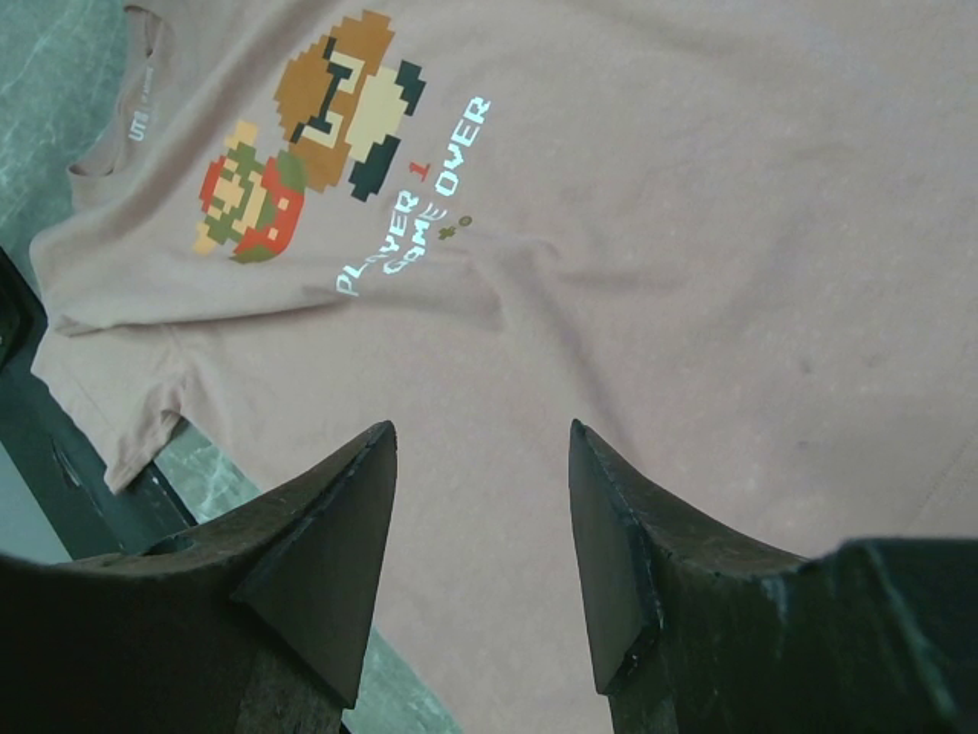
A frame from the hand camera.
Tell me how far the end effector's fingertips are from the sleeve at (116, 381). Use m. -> approx. 0.421 m
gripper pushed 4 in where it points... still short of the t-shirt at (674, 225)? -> yes
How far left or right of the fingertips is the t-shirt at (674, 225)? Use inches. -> 3.3 in right
